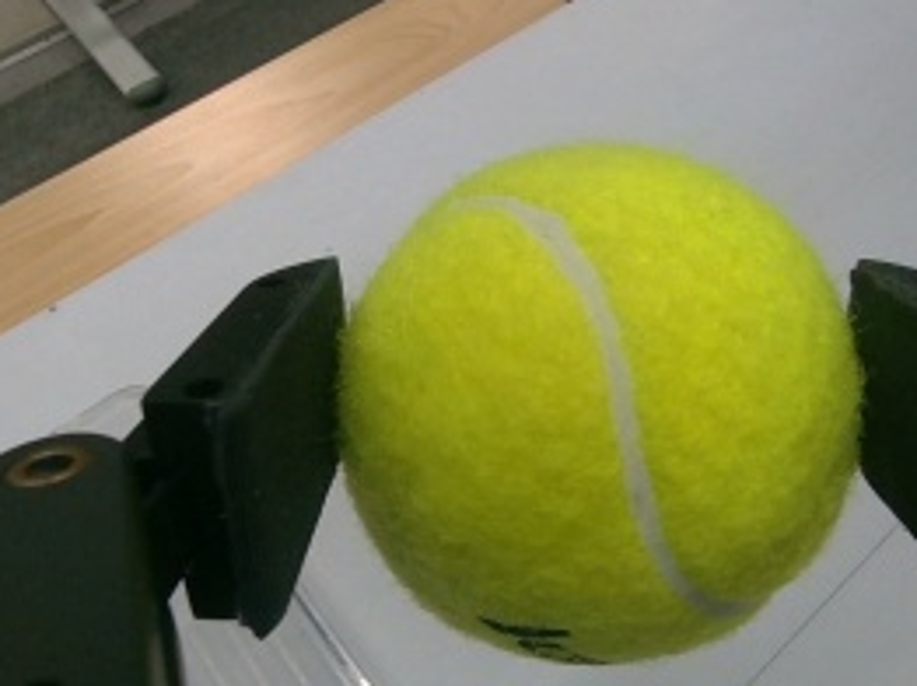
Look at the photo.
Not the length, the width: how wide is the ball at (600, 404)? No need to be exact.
About 2 inches.
